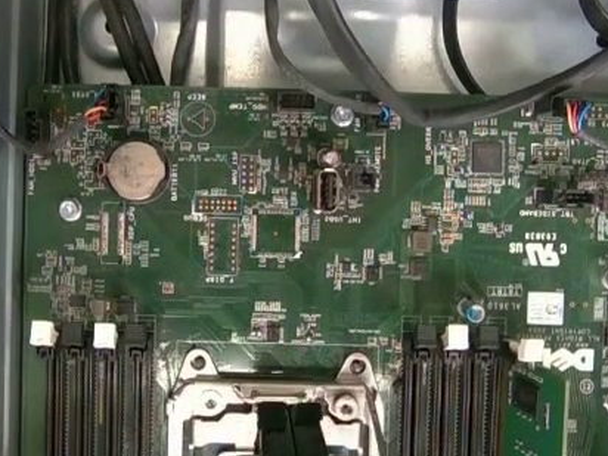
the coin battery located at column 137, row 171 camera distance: 19.9cm
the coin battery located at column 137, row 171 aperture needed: 2.1cm
